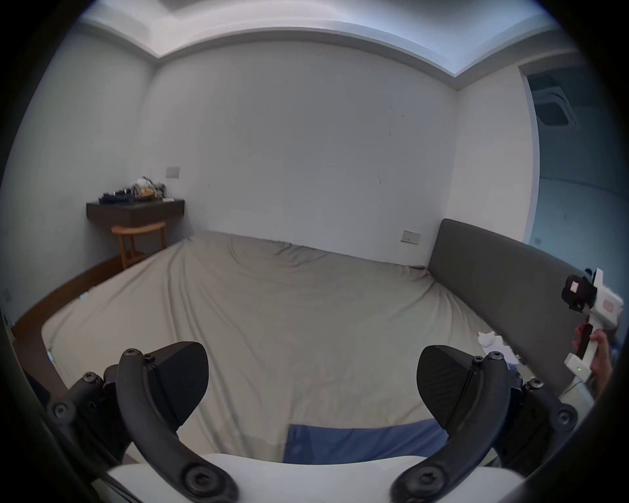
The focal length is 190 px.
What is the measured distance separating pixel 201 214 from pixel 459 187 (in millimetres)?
2225

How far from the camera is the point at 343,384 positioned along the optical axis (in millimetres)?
414

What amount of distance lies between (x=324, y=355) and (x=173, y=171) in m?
1.864

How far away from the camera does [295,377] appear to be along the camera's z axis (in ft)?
1.370

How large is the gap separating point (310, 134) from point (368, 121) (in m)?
0.476

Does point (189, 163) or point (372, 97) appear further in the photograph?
point (189, 163)

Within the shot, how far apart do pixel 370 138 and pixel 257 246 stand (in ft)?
3.918

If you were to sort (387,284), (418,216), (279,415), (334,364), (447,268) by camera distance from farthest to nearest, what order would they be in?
1. (418,216)
2. (447,268)
3. (387,284)
4. (334,364)
5. (279,415)

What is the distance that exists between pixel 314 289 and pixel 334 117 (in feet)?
4.124

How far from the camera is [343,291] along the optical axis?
917mm

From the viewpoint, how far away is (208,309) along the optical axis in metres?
0.583

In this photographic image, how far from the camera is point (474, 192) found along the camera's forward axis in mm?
1023

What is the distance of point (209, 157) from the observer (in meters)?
1.268

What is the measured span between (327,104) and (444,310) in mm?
1627

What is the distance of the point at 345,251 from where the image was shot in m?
1.506

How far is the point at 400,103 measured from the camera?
43.75 inches

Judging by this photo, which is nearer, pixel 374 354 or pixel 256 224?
pixel 374 354

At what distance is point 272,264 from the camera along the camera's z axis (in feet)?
3.500

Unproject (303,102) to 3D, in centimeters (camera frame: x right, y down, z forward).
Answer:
(-9.1, -116.8, 114.2)

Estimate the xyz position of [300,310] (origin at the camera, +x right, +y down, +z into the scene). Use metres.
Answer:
(-0.055, 0.229, 0.709)

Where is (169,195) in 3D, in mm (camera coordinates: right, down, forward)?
(-1364, -530, 1355)

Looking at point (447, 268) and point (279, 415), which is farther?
point (447, 268)

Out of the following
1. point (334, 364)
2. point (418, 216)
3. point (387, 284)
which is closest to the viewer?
point (334, 364)
